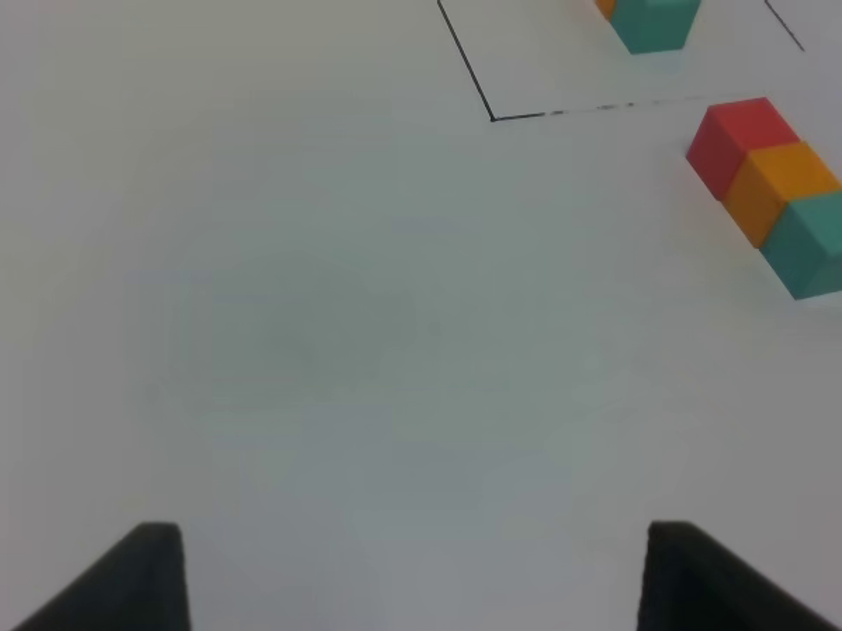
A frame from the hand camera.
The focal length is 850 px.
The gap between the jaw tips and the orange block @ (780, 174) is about 405 mm.
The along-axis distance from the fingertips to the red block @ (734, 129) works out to 383 mm.
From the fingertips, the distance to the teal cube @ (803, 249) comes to 385 mm.
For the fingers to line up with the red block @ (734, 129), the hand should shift 185 mm to the right.
